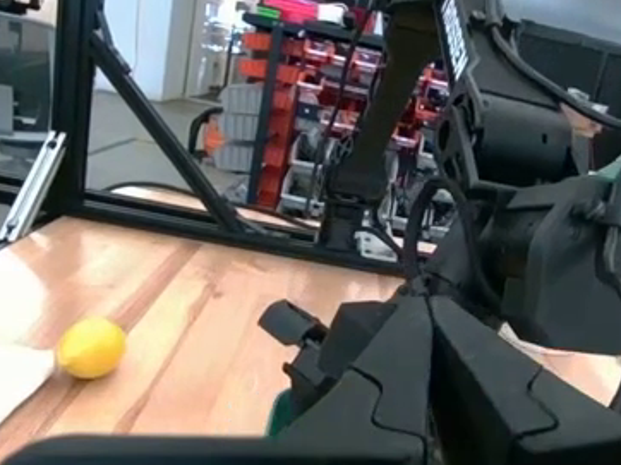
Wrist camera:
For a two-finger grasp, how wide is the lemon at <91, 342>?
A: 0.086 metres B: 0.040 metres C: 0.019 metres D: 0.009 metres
B
